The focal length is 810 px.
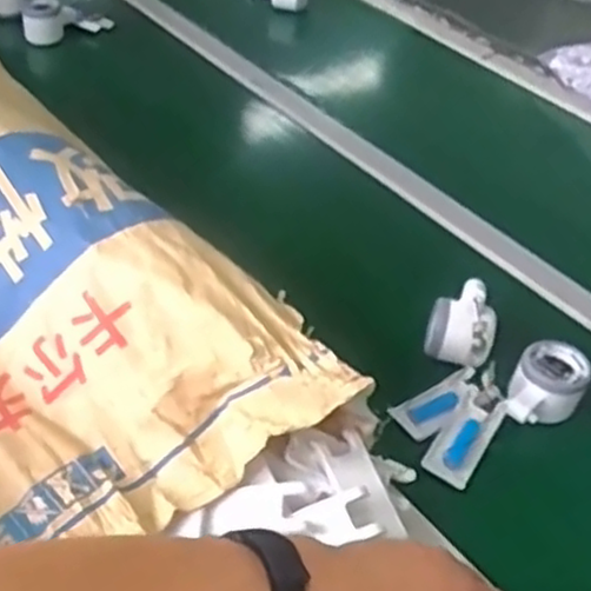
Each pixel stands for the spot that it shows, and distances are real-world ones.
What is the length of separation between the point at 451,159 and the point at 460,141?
3.3cm

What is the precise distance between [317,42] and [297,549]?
132.2 centimetres

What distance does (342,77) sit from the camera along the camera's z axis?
1658 mm

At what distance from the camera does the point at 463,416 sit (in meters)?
0.763

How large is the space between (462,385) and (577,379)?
0.321 feet

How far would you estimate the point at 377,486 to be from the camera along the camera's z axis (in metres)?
0.638

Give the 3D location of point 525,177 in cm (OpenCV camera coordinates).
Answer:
(35.4, -18.2, 136.1)

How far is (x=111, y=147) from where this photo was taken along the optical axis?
1.674 m

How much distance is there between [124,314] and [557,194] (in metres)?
0.884

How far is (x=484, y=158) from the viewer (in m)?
1.415

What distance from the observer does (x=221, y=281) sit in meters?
0.649

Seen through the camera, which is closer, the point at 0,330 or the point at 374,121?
the point at 0,330

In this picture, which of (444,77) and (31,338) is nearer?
(31,338)

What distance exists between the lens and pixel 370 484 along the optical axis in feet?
2.079

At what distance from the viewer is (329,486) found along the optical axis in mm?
632

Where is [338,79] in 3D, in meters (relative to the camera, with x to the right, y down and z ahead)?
(0.078, -0.420, 1.660)

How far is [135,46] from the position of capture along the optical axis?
149.6cm

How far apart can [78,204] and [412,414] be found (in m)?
0.358

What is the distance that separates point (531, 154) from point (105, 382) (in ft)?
2.981

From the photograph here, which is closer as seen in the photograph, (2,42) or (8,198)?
(8,198)

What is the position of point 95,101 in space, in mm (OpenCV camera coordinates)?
(-388, -376, 1572)

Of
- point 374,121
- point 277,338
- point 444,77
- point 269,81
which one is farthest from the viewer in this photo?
point 374,121

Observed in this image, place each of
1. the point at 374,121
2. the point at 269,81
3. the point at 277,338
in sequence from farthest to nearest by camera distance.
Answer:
the point at 374,121
the point at 269,81
the point at 277,338
